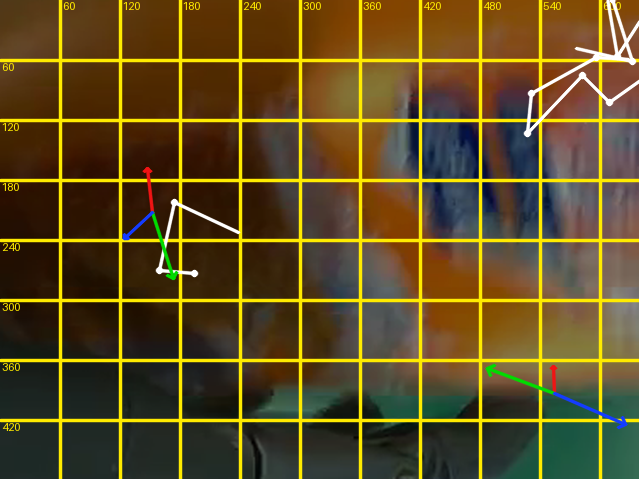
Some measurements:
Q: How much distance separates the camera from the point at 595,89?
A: Around 2.9 inches.
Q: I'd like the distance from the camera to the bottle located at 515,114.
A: I'd estimate 3.1 inches.
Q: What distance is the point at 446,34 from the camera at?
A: I'd estimate 3.1 inches.
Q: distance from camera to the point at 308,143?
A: Close to 3.6 inches.
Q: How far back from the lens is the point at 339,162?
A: Roughly 3.6 inches from the viewpoint.
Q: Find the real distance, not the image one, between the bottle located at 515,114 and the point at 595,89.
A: Somewhere around 0.3 inches.
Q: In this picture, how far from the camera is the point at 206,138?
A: Roughly 3.8 inches.
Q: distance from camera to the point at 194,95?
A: Depth: 3.7 inches.
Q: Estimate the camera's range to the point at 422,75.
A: Roughly 3.2 inches.
